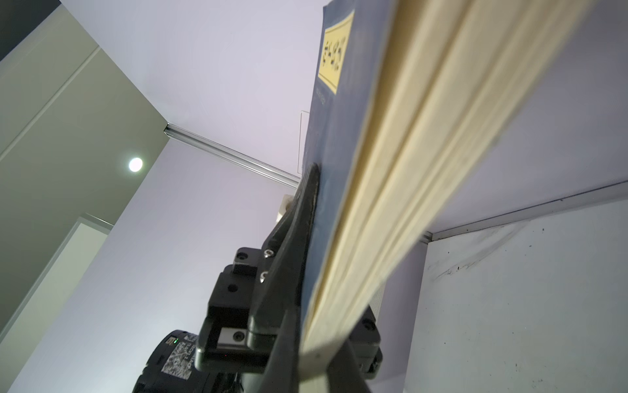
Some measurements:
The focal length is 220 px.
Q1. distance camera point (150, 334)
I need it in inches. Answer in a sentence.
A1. The range from the camera to point (150, 334) is 23.6 in.

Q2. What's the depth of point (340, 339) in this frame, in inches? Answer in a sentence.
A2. The depth of point (340, 339) is 2.8 in.

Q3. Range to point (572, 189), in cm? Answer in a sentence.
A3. In this image, the depth of point (572, 189) is roughly 34.8 cm.

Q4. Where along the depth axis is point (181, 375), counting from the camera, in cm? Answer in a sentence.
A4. Measured from the camera, point (181, 375) is 15.6 cm away.

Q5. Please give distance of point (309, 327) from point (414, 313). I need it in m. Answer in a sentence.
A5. As the crow flies, point (309, 327) to point (414, 313) is 0.731 m.

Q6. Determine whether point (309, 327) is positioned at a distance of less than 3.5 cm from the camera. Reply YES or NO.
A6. NO

